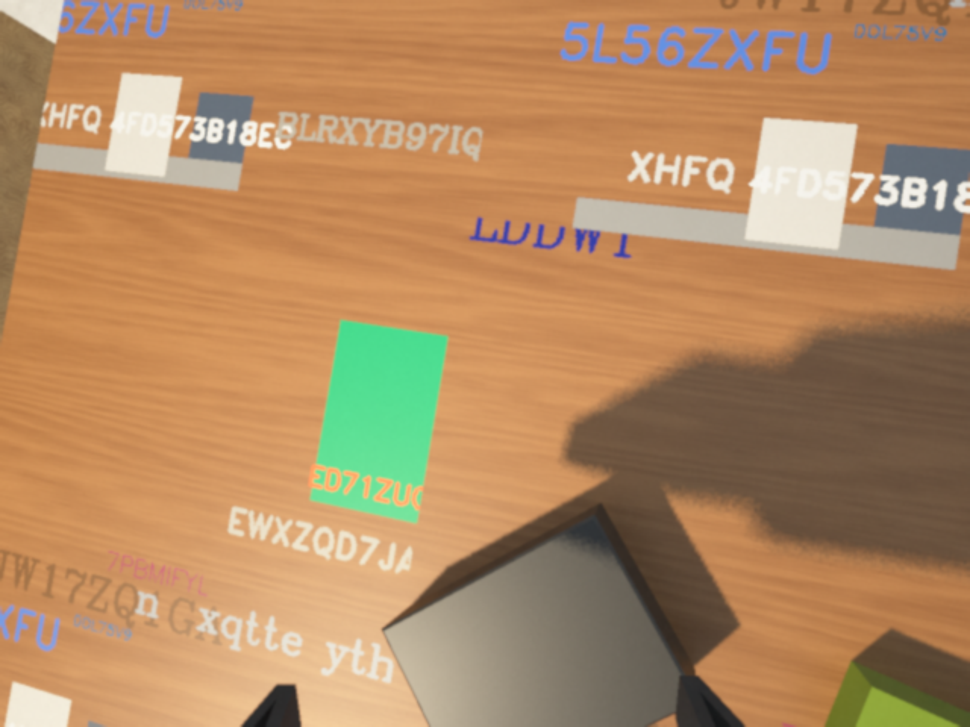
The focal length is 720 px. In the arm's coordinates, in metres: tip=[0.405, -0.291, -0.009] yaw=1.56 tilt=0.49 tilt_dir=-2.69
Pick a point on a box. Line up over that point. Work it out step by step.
Box: pixel (544, 638)
Going straight down, the gripper lands at: (535, 618)
Gap right in the image: about 0.002 m
Gap up in the image: about -0.005 m
Image right, in the arm's axes = (cos(yaw), sin(yaw)) = (cos(1.56), sin(1.56)) = (0.011, 1.000)
Image up, in the arm's axes = (-sin(yaw), cos(yaw)) = (-1.000, 0.011)
Move = gap right * image right + gap up * image up = 0.002 * (0.011, 1.000) + (-0.005) * (-1.000, 0.011) = (0.005, 0.002) m
New position = tip + move = (0.405, -0.291) + (0.005, 0.002) = (0.410, -0.289) m
Distance to move = sqrt(0.005^2 + 0.002^2) = 0.005 m
Already lined up (within 0.02 m)? 0.005 < 0.02, so yes
